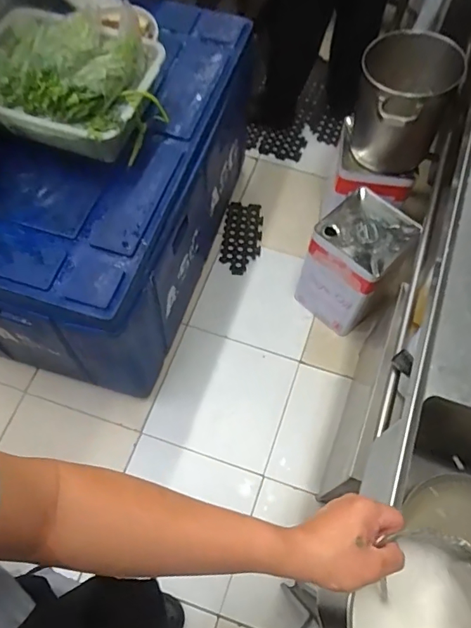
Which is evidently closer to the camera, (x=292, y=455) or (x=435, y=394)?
(x=435, y=394)

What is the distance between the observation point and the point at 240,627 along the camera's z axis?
116.8 centimetres

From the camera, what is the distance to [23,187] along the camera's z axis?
1.142m

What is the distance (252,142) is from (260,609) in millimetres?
1638

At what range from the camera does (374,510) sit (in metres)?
0.443

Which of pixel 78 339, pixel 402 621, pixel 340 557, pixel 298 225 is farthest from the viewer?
pixel 298 225

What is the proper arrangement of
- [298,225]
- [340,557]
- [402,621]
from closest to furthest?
[340,557], [402,621], [298,225]

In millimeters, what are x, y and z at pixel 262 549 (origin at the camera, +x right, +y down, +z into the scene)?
(25, 219, 417)

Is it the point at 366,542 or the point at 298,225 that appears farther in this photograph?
the point at 298,225

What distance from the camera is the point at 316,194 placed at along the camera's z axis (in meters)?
1.924

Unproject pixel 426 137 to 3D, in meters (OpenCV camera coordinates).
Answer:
(0.508, -0.455, 1.354)

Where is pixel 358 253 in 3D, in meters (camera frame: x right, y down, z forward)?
(0.341, -0.155, 1.365)

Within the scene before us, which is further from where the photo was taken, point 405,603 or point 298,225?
point 298,225

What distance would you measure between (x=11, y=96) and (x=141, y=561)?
1.068m

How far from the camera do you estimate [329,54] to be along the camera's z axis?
196.9 cm

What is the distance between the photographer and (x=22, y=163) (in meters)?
1.304

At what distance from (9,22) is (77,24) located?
5.72 inches

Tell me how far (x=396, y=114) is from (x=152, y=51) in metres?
0.615

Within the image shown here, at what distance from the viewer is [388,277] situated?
152.0cm

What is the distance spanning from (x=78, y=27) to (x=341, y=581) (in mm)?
1234

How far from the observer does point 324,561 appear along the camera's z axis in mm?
421

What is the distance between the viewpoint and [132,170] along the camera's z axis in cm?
118.7

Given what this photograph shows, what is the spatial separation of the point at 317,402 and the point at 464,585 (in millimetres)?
1029
